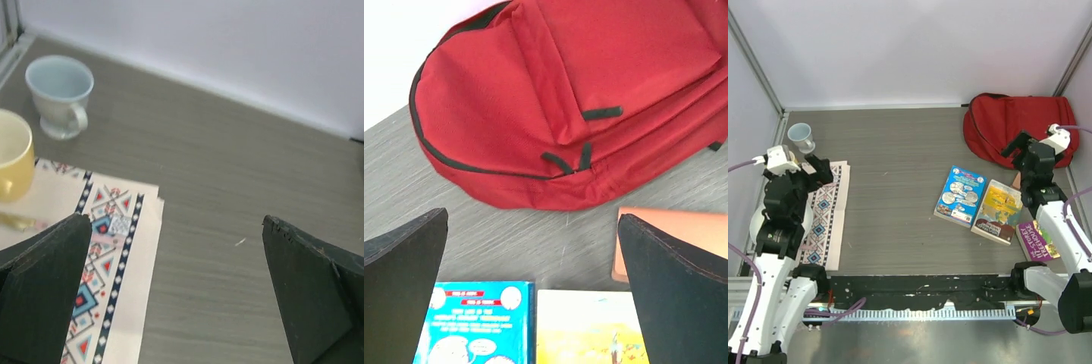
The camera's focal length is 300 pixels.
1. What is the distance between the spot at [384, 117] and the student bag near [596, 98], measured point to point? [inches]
15.3
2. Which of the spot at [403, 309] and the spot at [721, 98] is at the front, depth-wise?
spot at [403, 309]
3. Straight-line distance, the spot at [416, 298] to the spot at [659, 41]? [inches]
13.4
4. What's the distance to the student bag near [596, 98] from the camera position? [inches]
12.9
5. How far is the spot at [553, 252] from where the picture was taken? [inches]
13.3
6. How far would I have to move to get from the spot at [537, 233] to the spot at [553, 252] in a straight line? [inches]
1.2
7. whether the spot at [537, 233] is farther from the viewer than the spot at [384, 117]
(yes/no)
no
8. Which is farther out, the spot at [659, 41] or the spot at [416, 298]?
spot at [659, 41]
